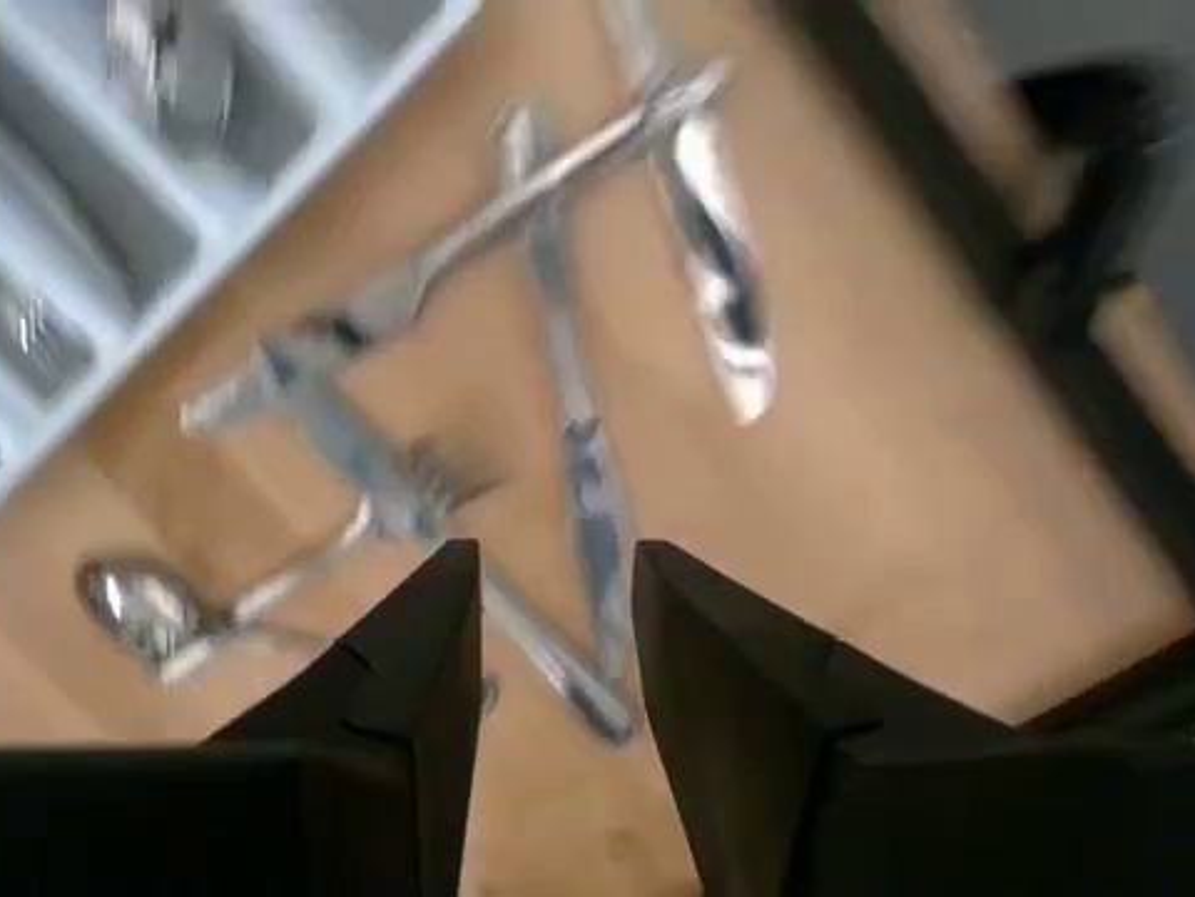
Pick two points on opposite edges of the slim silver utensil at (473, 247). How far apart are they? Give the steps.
Actual size ≈ 22.4 cm
Endpoints: (188, 429), (720, 91)
Size in pixels = √((720 − 188)² + (429 − 91)²) = 630 px
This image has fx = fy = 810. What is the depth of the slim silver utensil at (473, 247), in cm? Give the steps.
Distance = focal length × actual size ÷ size in pixels = 810 × 22.4 ÷ 630 = 28.8 cm
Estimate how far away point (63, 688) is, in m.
0.360
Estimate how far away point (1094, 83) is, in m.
0.238
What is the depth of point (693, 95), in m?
0.256
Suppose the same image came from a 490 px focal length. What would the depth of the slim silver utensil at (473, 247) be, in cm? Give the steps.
Distance = focal length × actual size ÷ size in pixels = 490 × 22.4 ÷ 630 = 17.4 cm
